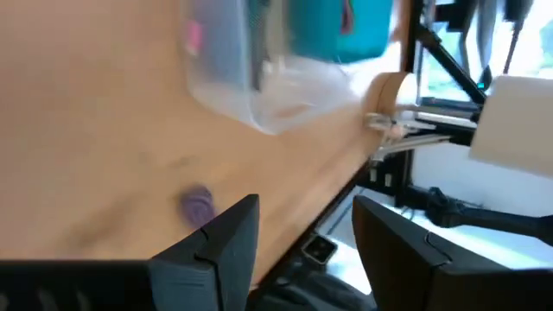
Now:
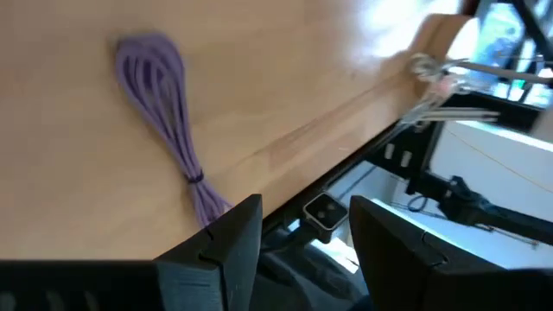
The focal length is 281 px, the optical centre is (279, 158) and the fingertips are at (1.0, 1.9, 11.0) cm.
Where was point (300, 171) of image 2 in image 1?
[295, 223]
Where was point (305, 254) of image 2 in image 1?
[316, 279]
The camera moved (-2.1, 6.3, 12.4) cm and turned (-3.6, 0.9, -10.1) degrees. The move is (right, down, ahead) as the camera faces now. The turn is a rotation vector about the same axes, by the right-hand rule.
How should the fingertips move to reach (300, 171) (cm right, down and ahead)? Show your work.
In image 1: (295, 223)
Lens distortion: small
With the camera's turn undone = (295, 223) rotated by (3.6, -0.9, 10.1) degrees = (280, 206)
Disparity in y = 206 - 171 = 35 px
Pixels from centre = 206 - 158 = 48 px
Depth = (focal length * move down - pixels from centre * move ahead) / disparity = (281 * 6.3 - 48 * 12.4) / 35 = (1770.3 - 595.2) / 35 = 1175.1 / 35 = 33.6 cm
Right of the camera = (x - centre x) * depth / focal length = (300 - 279) * 33.6 / 281 = 2.5 cm
Down from the camera = (y - centre y) * depth / focal length = (171 - 158) * 33.6 / 281 = 1.6 cm
Offset = (right, down, depth) - fingertips = (2.5, 1.6, 33.6) - (1.0, 1.9, 11.0) = (1.5, -0.3, 22.6) cm
If I closed now, would that point be between the fingertips? no
